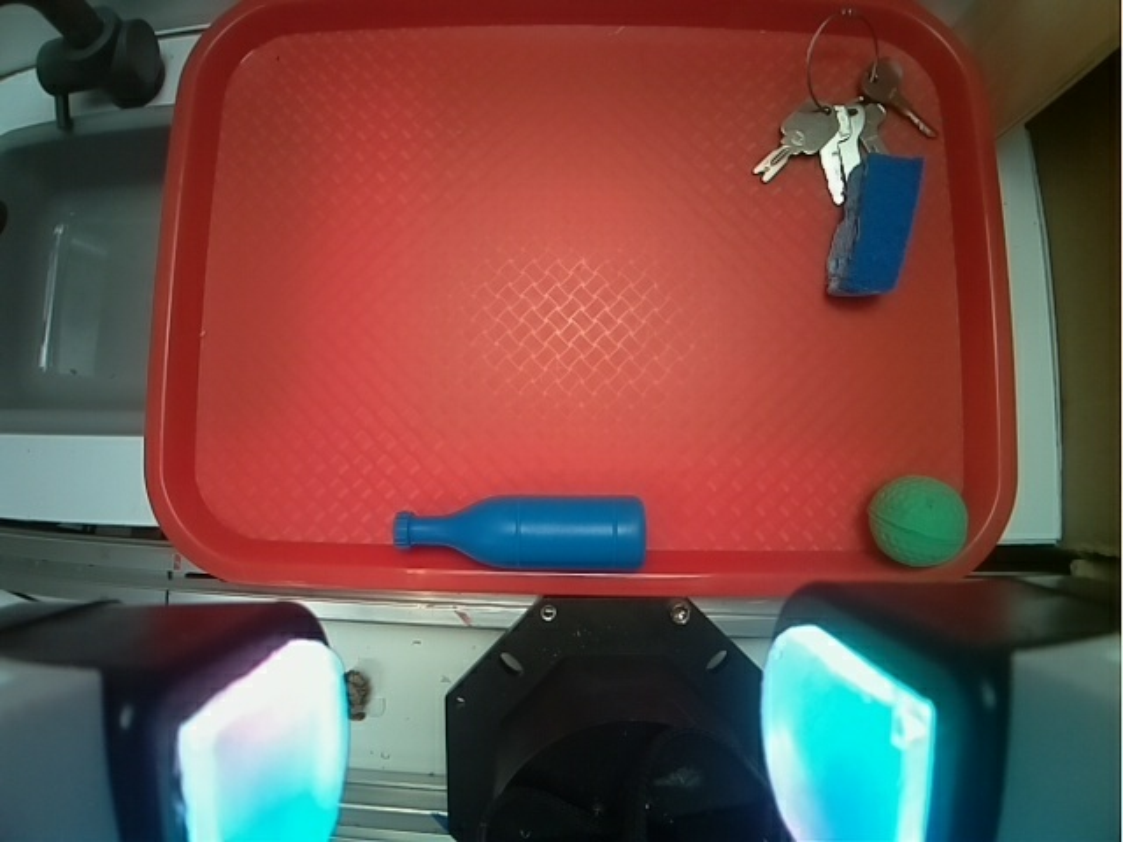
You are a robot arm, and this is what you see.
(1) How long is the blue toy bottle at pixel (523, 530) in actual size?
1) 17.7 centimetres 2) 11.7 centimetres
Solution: 2
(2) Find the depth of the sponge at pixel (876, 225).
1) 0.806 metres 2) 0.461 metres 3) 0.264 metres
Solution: 3
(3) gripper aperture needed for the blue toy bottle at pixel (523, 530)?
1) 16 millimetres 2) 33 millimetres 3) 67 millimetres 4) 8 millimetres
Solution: 2
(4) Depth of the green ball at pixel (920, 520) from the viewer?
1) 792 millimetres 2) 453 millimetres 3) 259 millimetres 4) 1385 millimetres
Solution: 3
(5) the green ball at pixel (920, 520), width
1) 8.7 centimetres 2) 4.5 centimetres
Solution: 2
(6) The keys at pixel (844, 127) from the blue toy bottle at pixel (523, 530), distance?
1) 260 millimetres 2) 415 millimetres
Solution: 1
